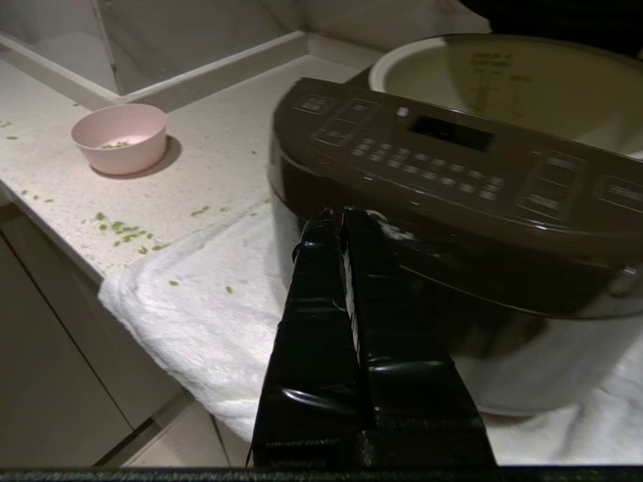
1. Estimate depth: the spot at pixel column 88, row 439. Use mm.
920 millimeters
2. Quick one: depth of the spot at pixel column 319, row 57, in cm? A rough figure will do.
85 centimeters
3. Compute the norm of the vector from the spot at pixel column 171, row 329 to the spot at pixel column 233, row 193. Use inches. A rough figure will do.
8 inches
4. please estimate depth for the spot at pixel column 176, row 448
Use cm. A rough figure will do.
103 centimeters
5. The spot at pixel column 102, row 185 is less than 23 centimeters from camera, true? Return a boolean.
false
